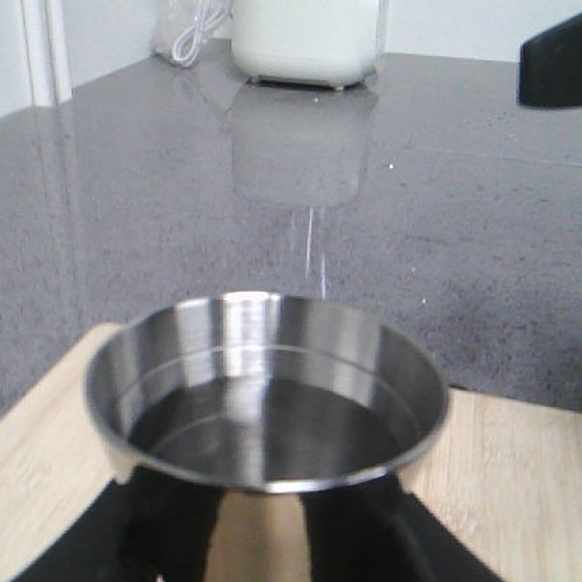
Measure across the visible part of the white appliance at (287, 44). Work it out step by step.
Actual span ≈ 21.0 cm
Opposite edges: (232, 44), (382, 44)
Span in the image = 382 − 232 = 150 px
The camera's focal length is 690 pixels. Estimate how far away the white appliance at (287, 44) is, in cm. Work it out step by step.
Distance from the camera = focal length × actual span / span in the image = 690 × 21.0 / 150 = 96.6 cm
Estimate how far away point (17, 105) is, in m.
0.794
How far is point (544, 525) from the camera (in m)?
0.259
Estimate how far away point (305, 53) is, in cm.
93.6
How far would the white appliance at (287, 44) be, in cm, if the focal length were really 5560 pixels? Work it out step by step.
Distance from the camera = focal length × actual span / span in the image = 5560 × 21.0 / 150 = 778.4 cm
